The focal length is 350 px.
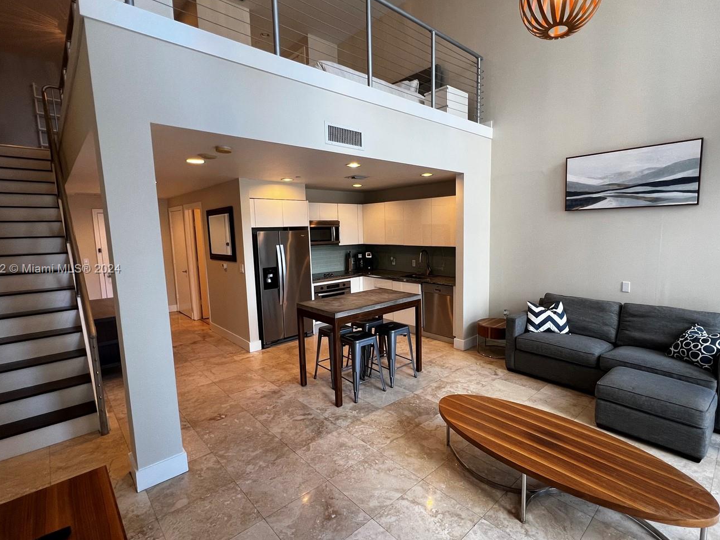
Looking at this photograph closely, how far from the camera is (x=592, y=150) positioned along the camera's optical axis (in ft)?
12.3

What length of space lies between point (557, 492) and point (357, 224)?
5.03 m

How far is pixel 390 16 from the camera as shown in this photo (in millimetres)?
5959

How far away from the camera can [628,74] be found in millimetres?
3421

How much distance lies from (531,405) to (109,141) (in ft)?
12.8

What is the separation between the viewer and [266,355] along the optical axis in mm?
4943

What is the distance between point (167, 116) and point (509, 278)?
4225mm

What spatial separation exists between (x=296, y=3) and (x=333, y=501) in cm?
700

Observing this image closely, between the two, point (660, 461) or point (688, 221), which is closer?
point (660, 461)

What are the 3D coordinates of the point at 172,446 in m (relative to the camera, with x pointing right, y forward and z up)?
(-1.29, 2.57, -1.23)

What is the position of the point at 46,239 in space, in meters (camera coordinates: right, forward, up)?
(-3.54, 4.32, 0.34)

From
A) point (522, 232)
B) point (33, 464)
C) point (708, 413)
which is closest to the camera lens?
point (708, 413)

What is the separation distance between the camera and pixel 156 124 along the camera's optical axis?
239cm

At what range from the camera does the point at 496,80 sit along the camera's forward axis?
456 centimetres

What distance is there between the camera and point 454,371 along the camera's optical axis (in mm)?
4059

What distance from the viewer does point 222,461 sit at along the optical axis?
8.90 feet

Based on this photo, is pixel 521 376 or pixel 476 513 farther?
pixel 521 376

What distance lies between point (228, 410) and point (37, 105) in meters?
7.45

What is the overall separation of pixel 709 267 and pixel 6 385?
21.0ft

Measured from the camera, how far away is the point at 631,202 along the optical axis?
3.47m

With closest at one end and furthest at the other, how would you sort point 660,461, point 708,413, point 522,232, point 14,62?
point 660,461
point 708,413
point 522,232
point 14,62

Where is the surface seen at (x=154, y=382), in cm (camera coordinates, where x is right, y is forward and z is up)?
(-135, 246, -75)
